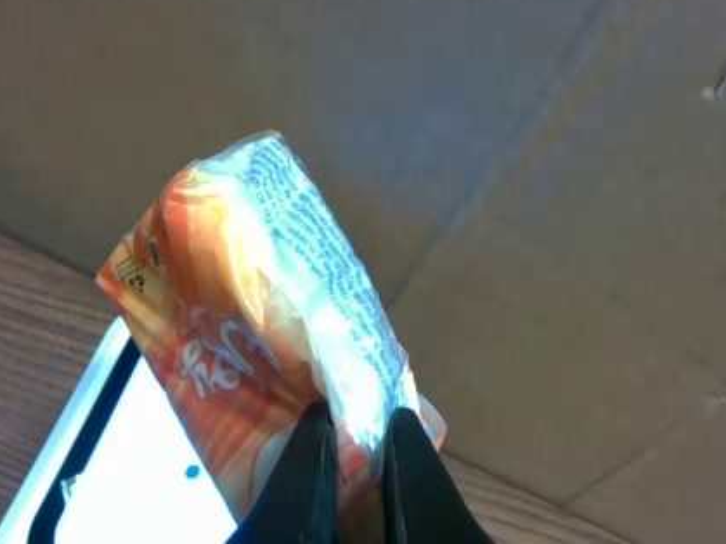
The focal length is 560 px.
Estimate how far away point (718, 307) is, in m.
0.224
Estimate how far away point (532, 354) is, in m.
0.264
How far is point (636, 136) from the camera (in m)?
0.193
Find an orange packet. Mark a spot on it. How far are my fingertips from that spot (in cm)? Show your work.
Where the fingertips would meet: pixel (375, 435), depth ~ 9.5 cm
Orange packet: pixel (233, 276), depth ~ 8.7 cm
Ahead = object depth - fingertip depth = 8.7 - 9.5 = -0.8 cm
Right of the fingertips ~ -2.2 cm
Down from the fingertips ~ -2.8 cm
Total distance = sqrt(ahead**2 + right**2 + down**2) = sqrt((-0.8)**2 + (-2.2)**2 + (-2.8)**2) = 3.6 cm
